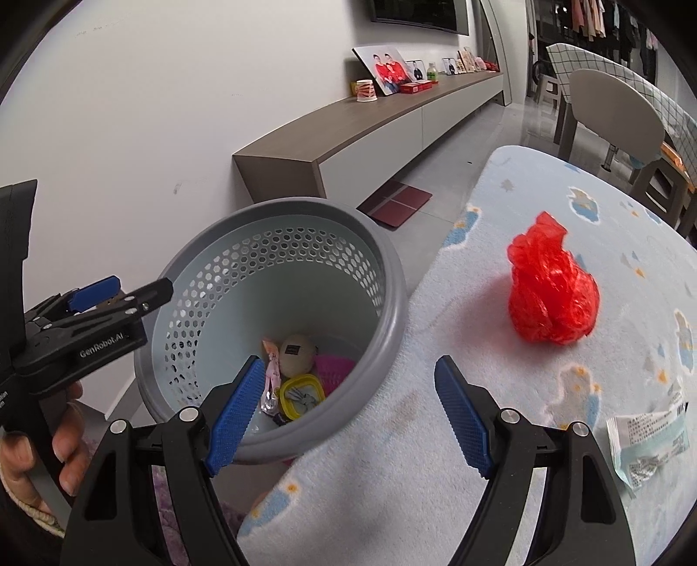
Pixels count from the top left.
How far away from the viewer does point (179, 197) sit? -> Approximately 22.0 in
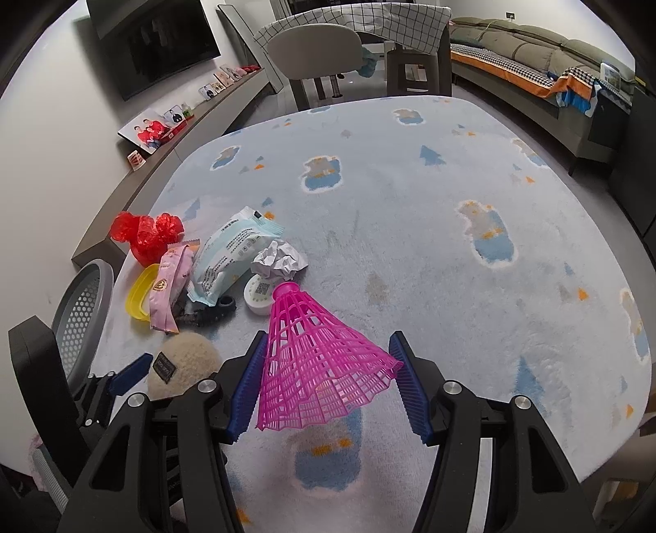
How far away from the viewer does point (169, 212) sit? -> Approximately 14.0 in
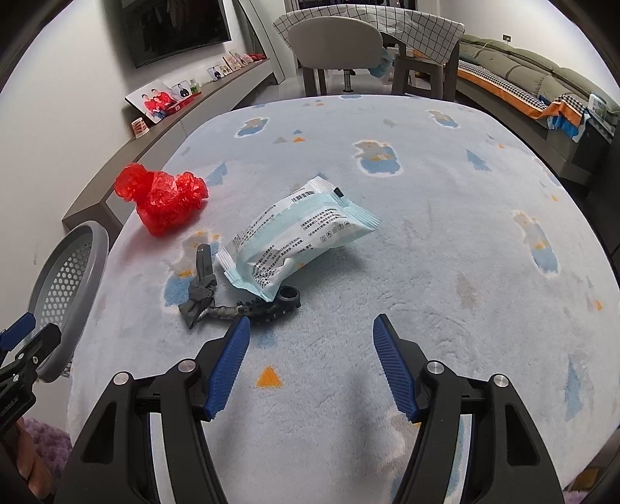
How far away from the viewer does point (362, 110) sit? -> Approximately 14.1 in
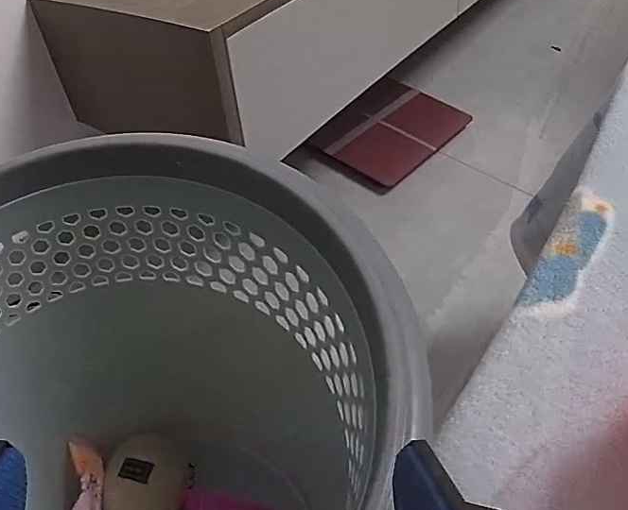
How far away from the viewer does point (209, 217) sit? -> Approximately 10.4 in
